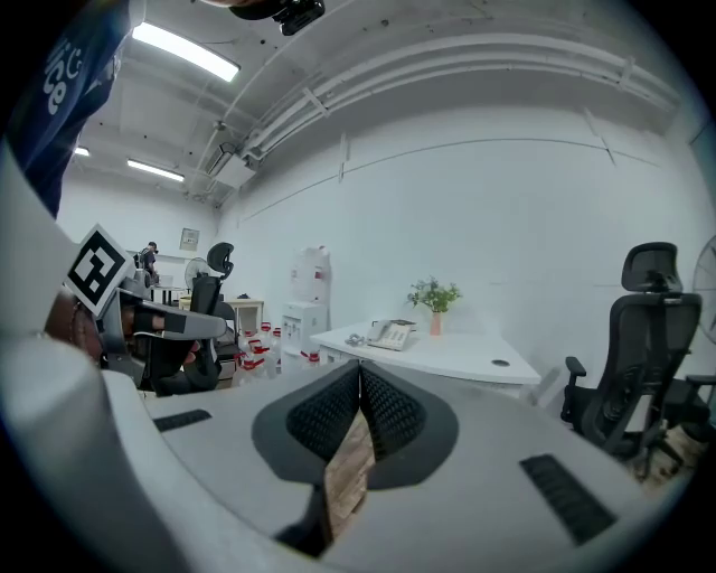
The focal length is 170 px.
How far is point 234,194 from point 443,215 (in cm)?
506.9

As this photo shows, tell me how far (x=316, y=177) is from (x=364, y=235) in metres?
1.115

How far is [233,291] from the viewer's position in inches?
115.22

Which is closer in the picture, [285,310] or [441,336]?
[441,336]

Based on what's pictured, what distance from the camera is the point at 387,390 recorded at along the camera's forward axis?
0.265 feet

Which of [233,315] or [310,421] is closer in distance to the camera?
[310,421]

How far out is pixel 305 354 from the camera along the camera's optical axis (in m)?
1.165

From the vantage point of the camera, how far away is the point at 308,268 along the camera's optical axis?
4.527 feet

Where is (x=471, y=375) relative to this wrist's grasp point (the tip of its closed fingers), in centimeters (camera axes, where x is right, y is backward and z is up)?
(36.1, -32.5, -24.3)

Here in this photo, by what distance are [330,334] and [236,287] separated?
296.6 cm

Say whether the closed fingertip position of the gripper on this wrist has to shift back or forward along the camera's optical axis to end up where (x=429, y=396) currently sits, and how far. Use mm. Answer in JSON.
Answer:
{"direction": "back", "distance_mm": 40}

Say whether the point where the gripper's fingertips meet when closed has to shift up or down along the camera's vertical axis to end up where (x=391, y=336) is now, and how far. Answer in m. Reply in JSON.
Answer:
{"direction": "down", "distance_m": 0.187}

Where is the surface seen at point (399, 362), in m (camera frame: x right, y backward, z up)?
(0.145, -0.555, -0.286)

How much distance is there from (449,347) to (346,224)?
1.265 m

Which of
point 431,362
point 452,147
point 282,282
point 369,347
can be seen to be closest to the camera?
point 431,362

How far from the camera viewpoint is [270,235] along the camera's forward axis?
7.322 feet

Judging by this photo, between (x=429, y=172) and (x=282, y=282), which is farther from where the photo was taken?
(x=282, y=282)

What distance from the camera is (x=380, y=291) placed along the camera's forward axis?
1.255 meters

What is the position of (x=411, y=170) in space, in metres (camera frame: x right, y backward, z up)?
(0.421, -1.186, 0.892)

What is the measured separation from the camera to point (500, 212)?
84.5cm

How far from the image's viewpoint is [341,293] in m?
1.450

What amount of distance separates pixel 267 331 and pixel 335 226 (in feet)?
4.556

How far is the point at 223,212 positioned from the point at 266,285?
400.9 centimetres

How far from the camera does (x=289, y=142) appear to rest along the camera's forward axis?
7.717ft

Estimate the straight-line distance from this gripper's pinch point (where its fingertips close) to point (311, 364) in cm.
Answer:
122.3

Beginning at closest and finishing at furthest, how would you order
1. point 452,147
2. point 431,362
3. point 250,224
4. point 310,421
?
point 310,421
point 431,362
point 452,147
point 250,224

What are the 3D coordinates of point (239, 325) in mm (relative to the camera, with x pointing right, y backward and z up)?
(-2034, -2496, -750)
